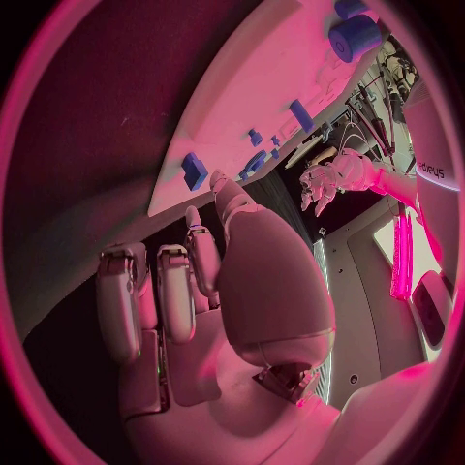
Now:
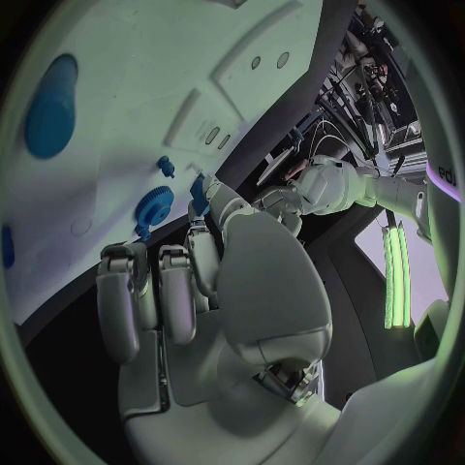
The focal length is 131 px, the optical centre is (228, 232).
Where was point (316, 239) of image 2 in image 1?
[337, 229]
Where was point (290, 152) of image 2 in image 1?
[318, 140]
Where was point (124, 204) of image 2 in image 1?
[247, 156]
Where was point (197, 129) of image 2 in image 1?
[288, 129]
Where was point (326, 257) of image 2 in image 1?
[345, 247]
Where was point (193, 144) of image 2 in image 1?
[283, 135]
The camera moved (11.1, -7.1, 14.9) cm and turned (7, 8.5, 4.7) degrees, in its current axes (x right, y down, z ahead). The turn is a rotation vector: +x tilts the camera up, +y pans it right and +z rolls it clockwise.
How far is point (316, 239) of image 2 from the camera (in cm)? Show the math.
In image 1: (337, 229)
Lens distortion: too large to triangulate
Depth by eye ≈ 271.0 cm
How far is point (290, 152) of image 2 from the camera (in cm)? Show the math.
In image 1: (318, 140)
Lens distortion: too large to triangulate
Depth by eye ≈ 130.3 cm
